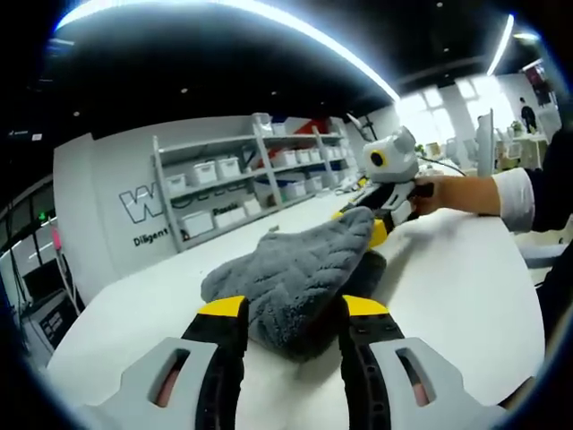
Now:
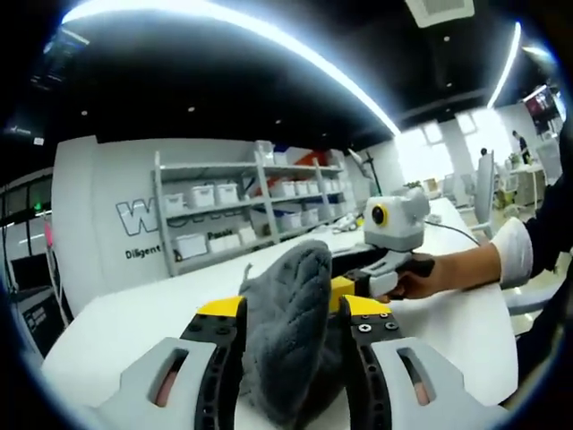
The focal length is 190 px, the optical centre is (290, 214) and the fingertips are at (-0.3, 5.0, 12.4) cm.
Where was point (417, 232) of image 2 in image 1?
[412, 163]
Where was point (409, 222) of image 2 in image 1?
[404, 156]
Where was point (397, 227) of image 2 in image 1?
[396, 164]
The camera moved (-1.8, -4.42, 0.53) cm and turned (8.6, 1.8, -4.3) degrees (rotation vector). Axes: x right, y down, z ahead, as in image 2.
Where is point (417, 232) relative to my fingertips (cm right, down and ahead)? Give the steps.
In image 1: (412, 163)
Lens distortion: too large to triangulate
Estimated depth ≈ 20.4 cm
Right of the camera ≈ 16.4 cm
Down from the camera ≈ 2.3 cm
Offset = (right, down, depth) − fingertips = (16.4, 2.3, 20.4) − (-0.3, 5.0, 12.4) = (16.7, -2.7, 8.0) cm
Is that point where the fingertips would close? no
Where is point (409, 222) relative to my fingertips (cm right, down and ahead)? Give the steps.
In image 1: (404, 156)
Lens distortion: too large to triangulate
Estimated depth ≈ 20.6 cm
Right of the camera ≈ 15.1 cm
Down from the camera ≈ 1.0 cm
Offset = (right, down, depth) − fingertips = (15.1, 1.0, 20.6) − (-0.3, 5.0, 12.4) = (15.4, -4.0, 8.2) cm
Is that point where the fingertips would close? no
